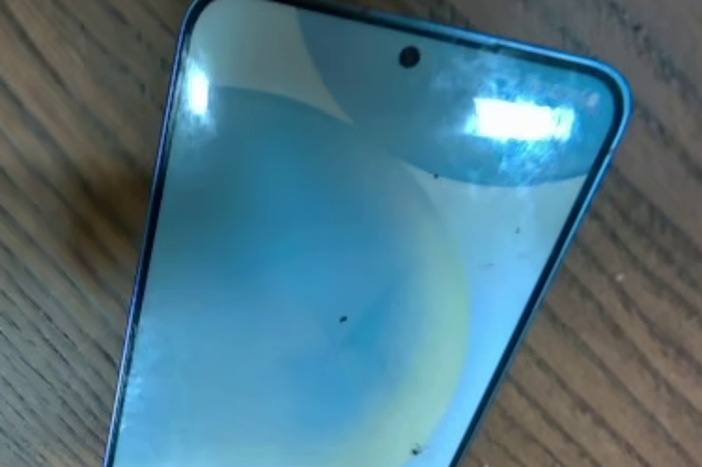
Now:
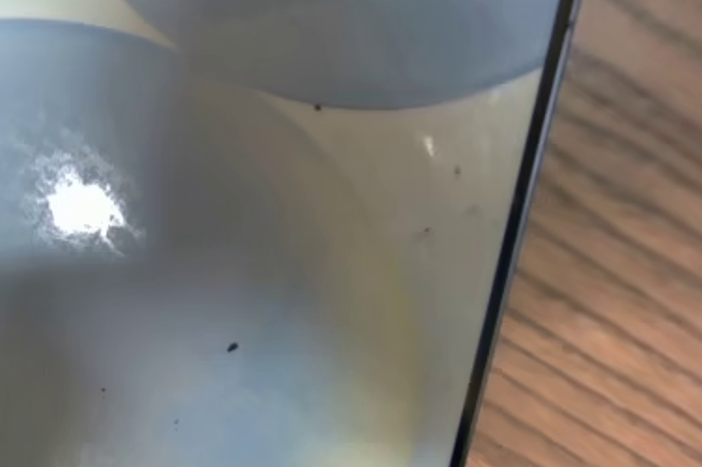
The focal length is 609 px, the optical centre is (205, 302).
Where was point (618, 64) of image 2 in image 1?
[687, 234]
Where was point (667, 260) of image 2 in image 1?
[680, 399]
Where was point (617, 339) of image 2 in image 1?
[623, 456]
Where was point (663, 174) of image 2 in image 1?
[697, 330]
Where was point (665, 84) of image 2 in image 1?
out of view
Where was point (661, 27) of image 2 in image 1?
out of view
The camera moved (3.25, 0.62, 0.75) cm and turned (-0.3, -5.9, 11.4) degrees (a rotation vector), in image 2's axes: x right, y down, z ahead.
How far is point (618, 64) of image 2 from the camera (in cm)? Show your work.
Match in image 1: (687, 234)
Lens distortion: too large to triangulate
Depth ≈ 10.0 cm
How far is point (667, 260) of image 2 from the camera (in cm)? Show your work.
Match in image 1: (680, 399)
Lens distortion: too large to triangulate
Depth ≈ 11.3 cm
